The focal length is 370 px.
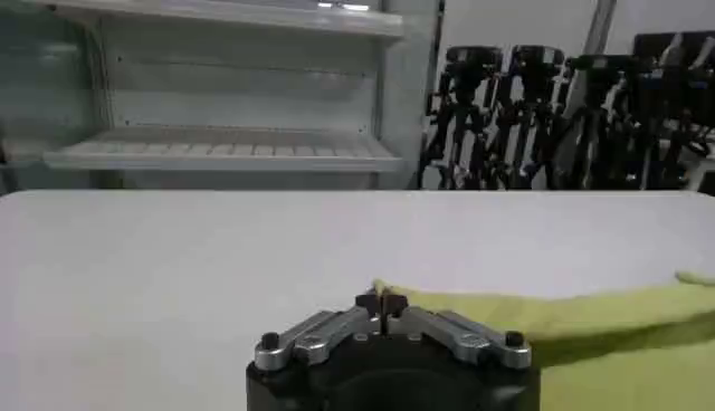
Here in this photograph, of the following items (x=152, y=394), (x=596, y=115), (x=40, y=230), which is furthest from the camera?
(x=596, y=115)

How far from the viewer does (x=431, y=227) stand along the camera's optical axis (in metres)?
0.48

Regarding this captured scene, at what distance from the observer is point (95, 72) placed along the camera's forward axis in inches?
44.05

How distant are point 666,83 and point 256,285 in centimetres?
167.7

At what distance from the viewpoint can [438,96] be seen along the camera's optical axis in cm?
131.2

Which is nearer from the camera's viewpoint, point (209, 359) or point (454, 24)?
point (209, 359)

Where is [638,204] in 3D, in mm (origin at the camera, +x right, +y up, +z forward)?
(488, 9, 638)

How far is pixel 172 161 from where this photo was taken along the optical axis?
92.3cm

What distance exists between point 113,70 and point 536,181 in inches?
62.41

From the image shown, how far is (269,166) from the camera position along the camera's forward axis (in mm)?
978

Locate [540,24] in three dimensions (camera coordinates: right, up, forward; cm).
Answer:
(78.5, 80.6, 158.3)

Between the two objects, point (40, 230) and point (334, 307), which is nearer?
point (334, 307)

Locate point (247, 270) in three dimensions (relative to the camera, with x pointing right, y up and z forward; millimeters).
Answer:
(-107, -59, 356)

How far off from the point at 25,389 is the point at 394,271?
0.29 metres

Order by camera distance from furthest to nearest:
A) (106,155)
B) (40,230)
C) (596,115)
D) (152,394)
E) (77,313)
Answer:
(596,115) > (106,155) > (40,230) > (77,313) > (152,394)

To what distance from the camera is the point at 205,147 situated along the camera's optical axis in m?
1.02

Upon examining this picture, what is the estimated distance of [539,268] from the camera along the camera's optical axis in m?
0.40

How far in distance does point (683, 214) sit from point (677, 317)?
41.4cm

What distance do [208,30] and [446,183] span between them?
0.90m

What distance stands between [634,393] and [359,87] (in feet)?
3.96

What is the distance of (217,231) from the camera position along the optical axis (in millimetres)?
428

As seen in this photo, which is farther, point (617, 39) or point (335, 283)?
point (617, 39)

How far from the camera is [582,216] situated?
565 mm
